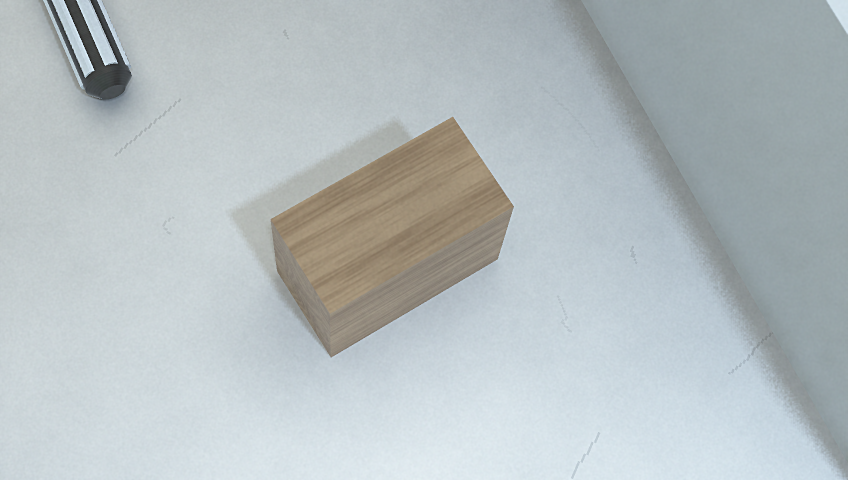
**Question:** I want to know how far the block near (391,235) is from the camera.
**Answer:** 37.9 cm

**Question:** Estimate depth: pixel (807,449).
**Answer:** 41.0 cm

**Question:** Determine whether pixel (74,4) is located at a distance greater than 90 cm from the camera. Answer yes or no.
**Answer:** No

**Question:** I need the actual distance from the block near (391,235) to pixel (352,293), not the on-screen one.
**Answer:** 1.7 cm

